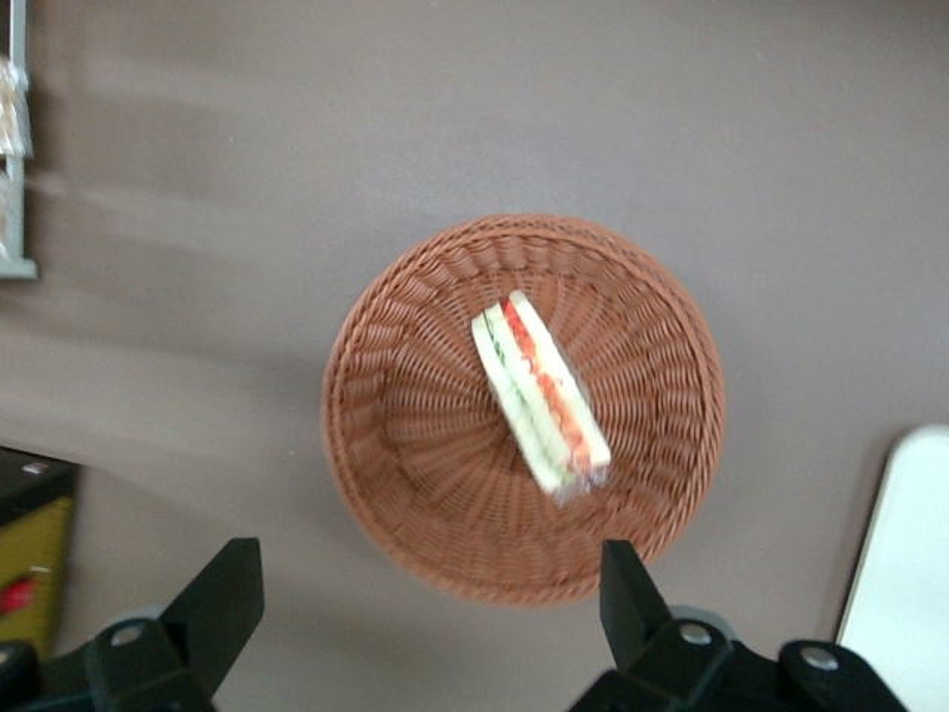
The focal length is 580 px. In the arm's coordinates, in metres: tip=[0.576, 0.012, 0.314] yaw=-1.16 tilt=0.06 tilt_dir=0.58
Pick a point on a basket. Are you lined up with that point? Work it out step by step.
Basket: pixel (399, 462)
Going straight down, the gripper lands at: (465, 391)
Gap right in the picture ≈ -0.055 m
Gap up in the picture ≈ -0.058 m
Picture right, in the arm's axes = (cos(yaw), sin(yaw)) = (cos(-1.16), sin(-1.16)) = (0.399, -0.917)
Picture up, in the arm's axes = (-sin(yaw), cos(yaw)) = (0.917, 0.399)
Move = gap right × picture right + gap up × picture up = -0.055 × (0.399, -0.917) + (-0.058) × (0.917, 0.399) = (-0.075, 0.027) m
Target = tip + move = (0.576, 0.012) + (-0.075, 0.027) = (0.501, 0.039) m
Distance to move = √((-0.075)² + 0.027²) = 0.080 m
Lined up (within 0.02 m)? 0.080 ≥ 0.02, so no
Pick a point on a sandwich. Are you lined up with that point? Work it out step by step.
Sandwich: pixel (537, 393)
Going straight down, the gripper lands at: (465, 391)
Gap right in the picture ≈ 0.049 m
Gap up in the picture ≈ 0.010 m
Picture right, in the arm's axes = (cos(yaw), sin(yaw)) = (cos(-1.16), sin(-1.16)) = (0.399, -0.917)
Picture up, in the arm's axes = (-sin(yaw), cos(yaw)) = (0.917, 0.399)
Move = gap right × picture right + gap up × picture up = 0.049 × (0.399, -0.917) + 0.010 × (0.917, 0.399) = (0.029, -0.041) m
Target = tip + move = (0.576, 0.012) + (0.029, -0.041) = (0.605, -0.029) m
Distance to move = √(0.029² + (-0.041)²) = 0.050 m
Lined up (within 0.02 m)? 0.050 ≥ 0.02, so no
